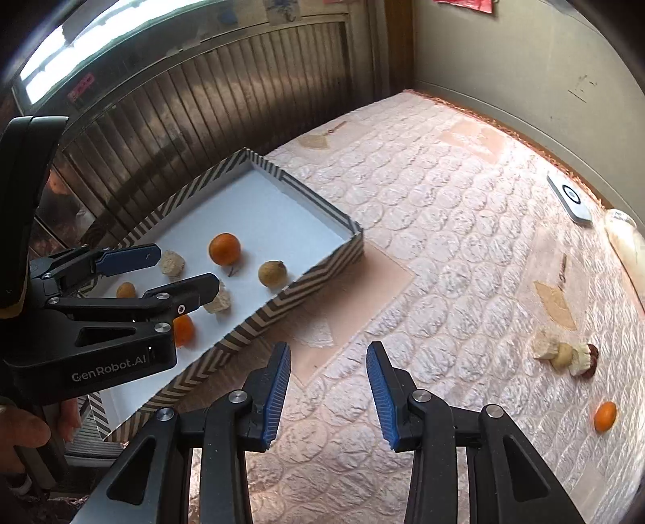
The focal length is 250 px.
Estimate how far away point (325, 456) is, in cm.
15.2
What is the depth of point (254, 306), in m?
0.216
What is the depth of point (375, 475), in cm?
14.1
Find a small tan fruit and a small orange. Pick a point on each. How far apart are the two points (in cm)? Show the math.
Small tan fruit: pixel (272, 273), depth: about 20.5 cm
Small orange: pixel (225, 250), depth: about 21.9 cm
Difference across the image: about 5.5 cm
Depth difference = 21.9 - 20.5 = 1.4 cm
Straight-line distance = sqrt(difference across the image^2 + depth difference^2) = sqrt(5.5^2 + 1.4^2) = 5.7 cm
